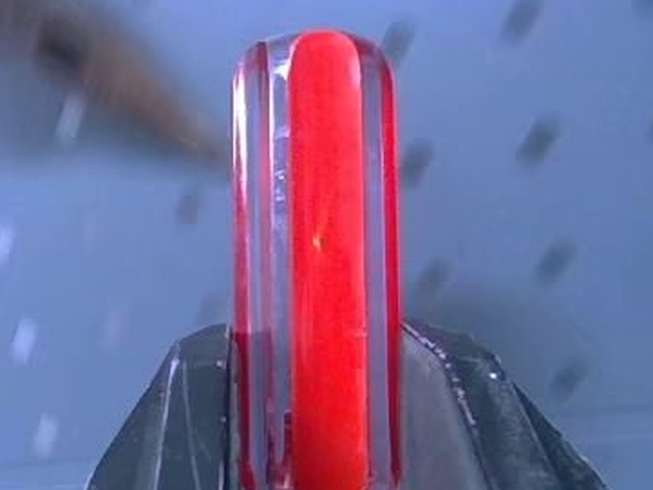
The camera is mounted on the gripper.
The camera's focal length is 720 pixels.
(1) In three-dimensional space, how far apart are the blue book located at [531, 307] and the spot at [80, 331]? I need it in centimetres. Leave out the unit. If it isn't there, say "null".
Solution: null
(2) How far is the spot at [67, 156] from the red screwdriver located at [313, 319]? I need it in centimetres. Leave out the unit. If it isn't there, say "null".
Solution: 7.8
